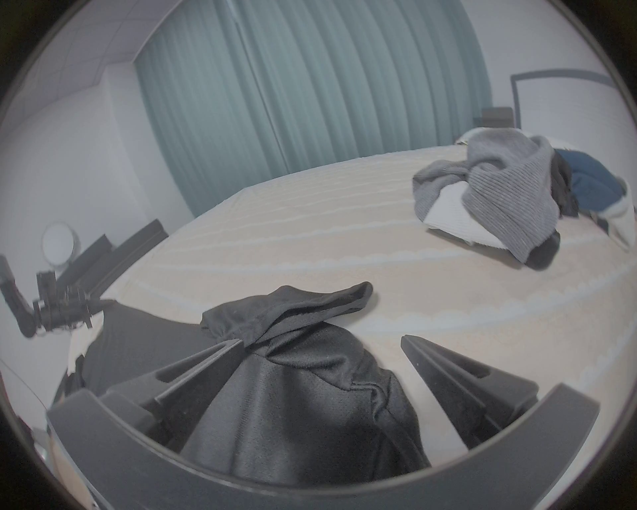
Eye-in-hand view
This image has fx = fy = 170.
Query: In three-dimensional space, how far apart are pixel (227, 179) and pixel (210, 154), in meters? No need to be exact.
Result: 0.34 meters
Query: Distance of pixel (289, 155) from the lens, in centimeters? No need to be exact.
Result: 129 centimeters
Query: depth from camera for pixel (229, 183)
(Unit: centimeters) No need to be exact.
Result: 163 centimeters
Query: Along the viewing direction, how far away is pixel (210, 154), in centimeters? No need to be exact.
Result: 146 centimeters
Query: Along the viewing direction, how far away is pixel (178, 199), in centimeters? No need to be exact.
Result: 183 centimeters
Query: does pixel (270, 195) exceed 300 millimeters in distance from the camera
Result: Yes
